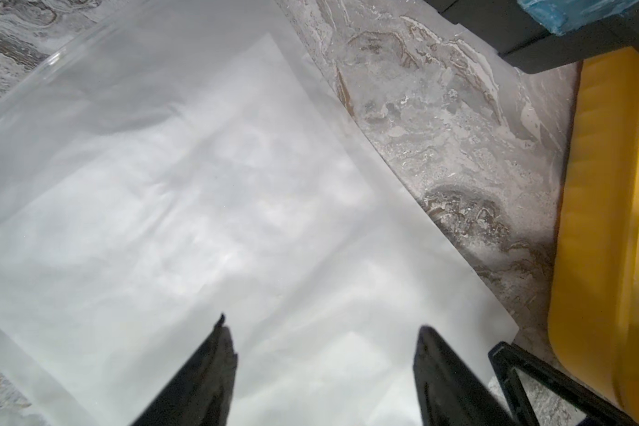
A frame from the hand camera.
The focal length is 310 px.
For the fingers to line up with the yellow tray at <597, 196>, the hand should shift 226 mm to the right.
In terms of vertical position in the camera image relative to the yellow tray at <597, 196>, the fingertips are further down.
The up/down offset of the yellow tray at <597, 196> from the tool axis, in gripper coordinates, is 45 mm down.
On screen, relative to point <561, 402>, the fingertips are higher.
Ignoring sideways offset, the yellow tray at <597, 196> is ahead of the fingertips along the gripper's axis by 157 mm.
